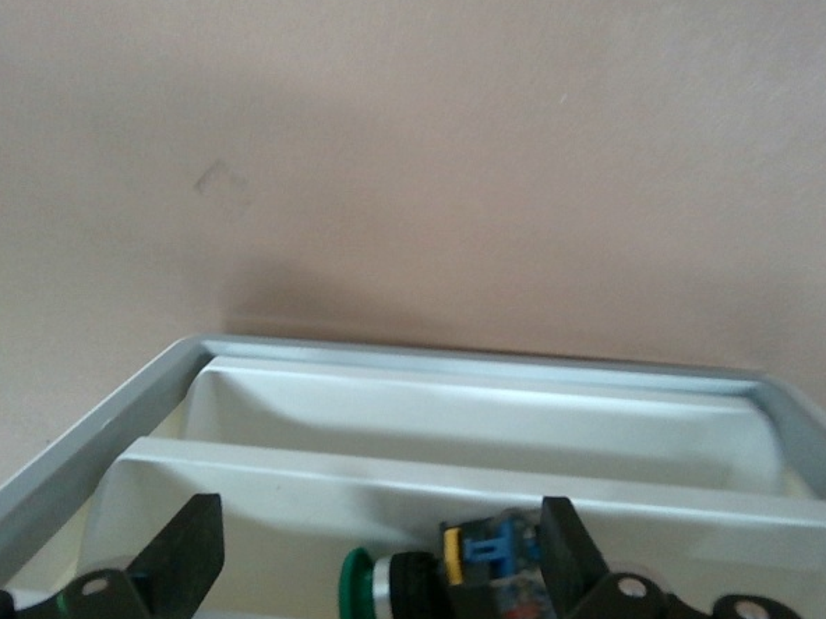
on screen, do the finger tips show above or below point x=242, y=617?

In the picture, the finger tips are above point x=242, y=617.

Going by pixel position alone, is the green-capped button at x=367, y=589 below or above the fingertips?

In the frame, the green-capped button at x=367, y=589 is below the fingertips.

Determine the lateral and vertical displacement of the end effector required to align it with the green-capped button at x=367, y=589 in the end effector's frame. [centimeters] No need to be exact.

It's 1 cm left and 3 cm down in the gripper's frame.

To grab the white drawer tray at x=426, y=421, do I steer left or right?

Confirmed: right.

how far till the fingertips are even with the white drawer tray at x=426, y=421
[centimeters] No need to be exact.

Estimated 9 cm.

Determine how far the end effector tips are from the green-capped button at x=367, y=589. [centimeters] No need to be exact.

That's about 3 cm.

